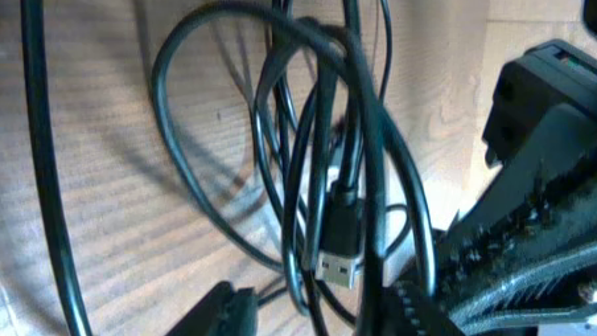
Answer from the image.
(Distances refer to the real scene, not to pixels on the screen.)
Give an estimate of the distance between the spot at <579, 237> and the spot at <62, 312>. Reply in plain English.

They're about 15 centimeters apart.

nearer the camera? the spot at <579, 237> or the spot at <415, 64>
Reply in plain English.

It looks like the spot at <579, 237> is nearer.

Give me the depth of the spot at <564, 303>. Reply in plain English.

13 centimeters.

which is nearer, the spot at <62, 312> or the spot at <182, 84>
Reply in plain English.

It looks like the spot at <62, 312> is nearer.

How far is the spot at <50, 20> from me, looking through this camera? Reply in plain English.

I'd estimate 12 centimeters.

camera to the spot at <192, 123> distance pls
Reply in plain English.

Looks like 17 centimeters.

